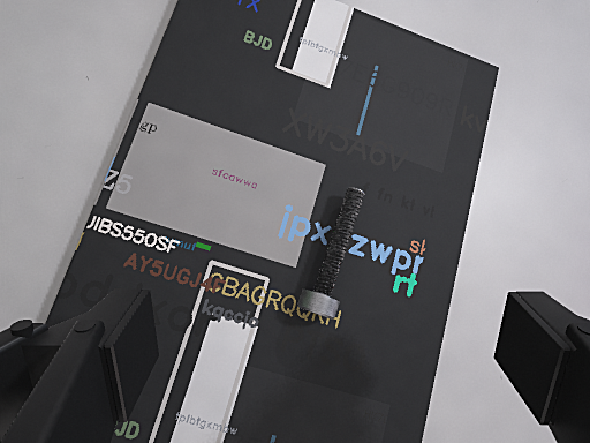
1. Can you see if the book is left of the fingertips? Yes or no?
Yes
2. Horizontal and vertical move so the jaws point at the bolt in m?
0.005 right, then 0.004 up
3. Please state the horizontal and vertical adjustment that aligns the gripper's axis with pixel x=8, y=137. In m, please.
0.125 left, then 0.047 up
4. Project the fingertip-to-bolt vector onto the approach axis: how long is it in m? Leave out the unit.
0.037
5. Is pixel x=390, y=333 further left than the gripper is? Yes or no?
No
